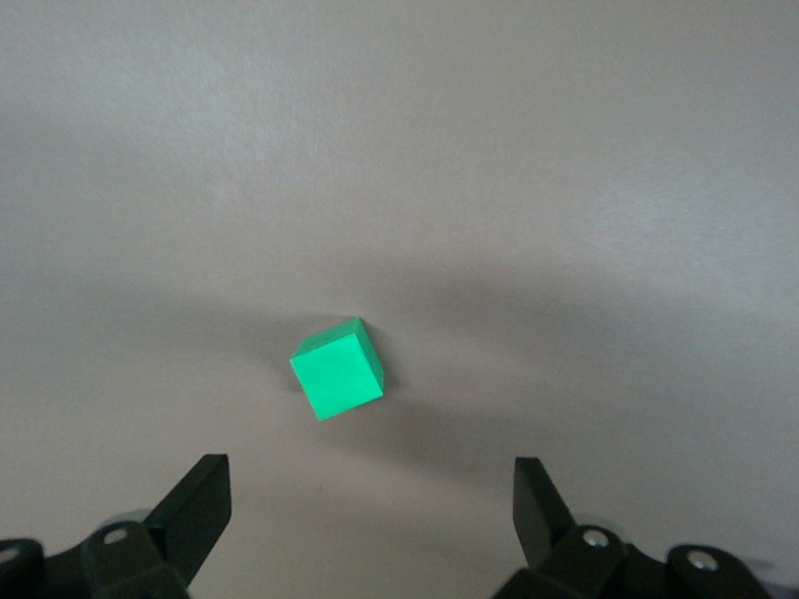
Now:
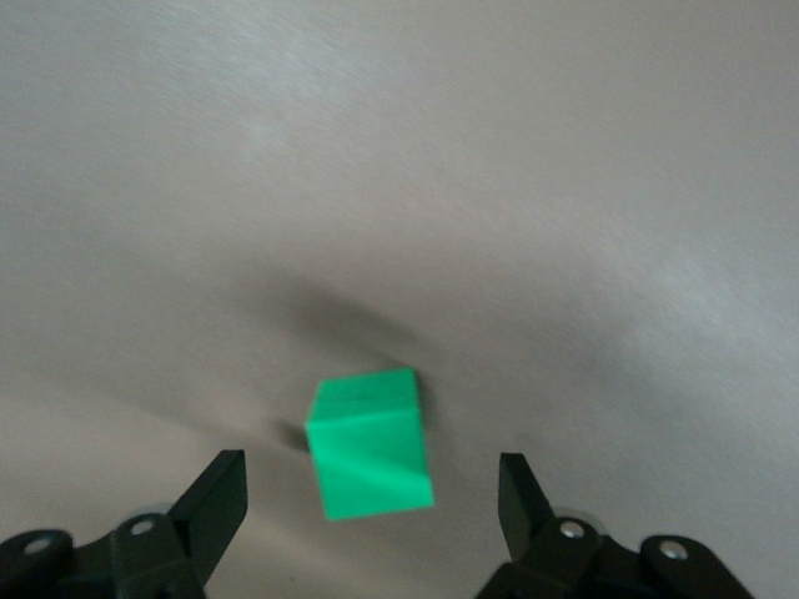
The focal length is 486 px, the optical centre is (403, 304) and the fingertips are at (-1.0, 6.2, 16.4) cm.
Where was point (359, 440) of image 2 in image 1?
[324, 362]
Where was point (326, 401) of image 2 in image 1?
[302, 347]
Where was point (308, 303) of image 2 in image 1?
[277, 293]
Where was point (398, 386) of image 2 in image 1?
[348, 326]
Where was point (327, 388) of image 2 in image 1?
[305, 341]
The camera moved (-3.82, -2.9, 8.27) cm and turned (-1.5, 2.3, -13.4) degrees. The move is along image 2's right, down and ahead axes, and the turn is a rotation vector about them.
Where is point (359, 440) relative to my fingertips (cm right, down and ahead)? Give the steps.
Same point in image 1: (324, 362)
Lens distortion: small
With the camera's turn undone = (324, 362) rotated by (1.5, -2.3, 13.4) degrees = (294, 327)
Shift in y = 327 − 440 = -113 px
Pixels from centre = 327 − 304 = 23 px
Depth = (focal length × move down − pixels from centre × move ahead) / shift = (486 × (-2.9) − 23 × 8.27) / (-113) = (-1409.4 − 190.21) / (-113) = -1599.61 / (-113) = 14.2 cm
Right of the camera = (x − centre x) × depth / focal length = (359 − 403) × 14.2 / 486 = -1.3 cm
Down from the camera = (y − centre y) × depth / focal length = (440 − 304) × 14.2 / 486 = 4.0 cm
Offset = (right, down, depth) − fingertips = (-1.3, 4.0, 14.2) − (-1.0, 6.2, 16.4) = (-0.3, -2.2, -2.2) cm
Would the fingertips close on that exact spot? no
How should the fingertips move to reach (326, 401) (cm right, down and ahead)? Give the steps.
Same point in image 1: (302, 347)
Lens distortion: small
With the camera's turn undone = (302, 347) rotated by (1.5, -2.3, 13.4) degrees = (276, 308)
Shift in y = 308 − 401 = -93 px
Pixels from centre = 308 − 304 = 4 px
Depth = (focal length × move down − pixels from centre × move ahead) / shift = (486 × (-2.9) − 4 × 8.27) / (-93) = (-1409.4 − 33.08) / (-93) = -1442.48 / (-93) = 15.5 cm
Right of the camera = (x − centre x) × depth / focal length = (326 − 403) × 15.5 / 486 = -2.5 cm
Down from the camera = (y − centre y) × depth / focal length = (401 − 304) × 15.5 / 486 = 3.1 cm
Offset = (right, down, depth) − fingertips = (-2.5, 3.1, 15.5) − (-1.0, 6.2, 16.4) = (-1.5, -3.1, -0.9) cm
Would the fingertips close on that exact spot? no
